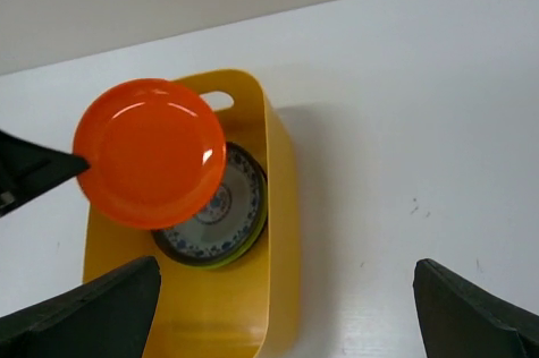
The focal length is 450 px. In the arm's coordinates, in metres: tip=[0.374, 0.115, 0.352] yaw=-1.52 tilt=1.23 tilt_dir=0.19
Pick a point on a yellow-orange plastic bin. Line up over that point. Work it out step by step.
Yellow-orange plastic bin: pixel (229, 316)
Where the gripper would land: (415, 332)
Offset right in the picture ≈ -0.206 m
Offset up in the picture ≈ 0.021 m
Picture right, in the arm's axes = (cos(yaw), sin(yaw)) = (cos(-1.52), sin(-1.52)) = (0.051, -0.999)
Picture up, in the arm's axes = (-sin(yaw), cos(yaw)) = (0.999, 0.051)
Move = offset right × picture right + offset up × picture up = -0.206 × (0.051, -0.999) + 0.021 × (0.999, 0.051) = (0.010, 0.207) m
New position = tip + move = (0.374, 0.115) + (0.010, 0.207) = (0.384, 0.322) m
Length of the move = √(0.010² + 0.207²) = 0.207 m
Lined up to begin with (within 0.02 m)? 0.207 ≥ 0.02, so no
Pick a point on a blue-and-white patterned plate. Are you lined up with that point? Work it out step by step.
Blue-and-white patterned plate: pixel (202, 241)
Where the gripper would land: (415, 332)
Offset right in the picture ≈ -0.227 m
Offset up in the picture ≈ 0.103 m
Picture right, in the arm's axes = (cos(yaw), sin(yaw)) = (cos(-1.52), sin(-1.52)) = (0.051, -0.999)
Picture up, in the arm's axes = (-sin(yaw), cos(yaw)) = (0.999, 0.051)
Move = offset right × picture right + offset up × picture up = -0.227 × (0.051, -0.999) + 0.103 × (0.999, 0.051) = (0.091, 0.232) m
New position = tip + move = (0.374, 0.115) + (0.091, 0.232) = (0.465, 0.347) m
Length of the move = √(0.091² + 0.232²) = 0.249 m
Lined up (within 0.02 m)? 0.249 ≥ 0.02, so no
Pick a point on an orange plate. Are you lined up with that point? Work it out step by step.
Orange plate: pixel (149, 137)
Where the gripper would land: (415, 332)
Offset right in the picture ≈ -0.230 m
Offset up in the picture ≈ 0.186 m
Picture right, in the arm's axes = (cos(yaw), sin(yaw)) = (cos(-1.52), sin(-1.52)) = (0.051, -0.999)
Picture up, in the arm's axes = (-sin(yaw), cos(yaw)) = (0.999, 0.051)
Move = offset right × picture right + offset up × picture up = -0.230 × (0.051, -0.999) + 0.186 × (0.999, 0.051) = (0.174, 0.239) m
New position = tip + move = (0.374, 0.115) + (0.174, 0.239) = (0.548, 0.354) m
Length of the move = √(0.174² + 0.239²) = 0.296 m
Lined up (within 0.02 m)? 0.296 ≥ 0.02, so no
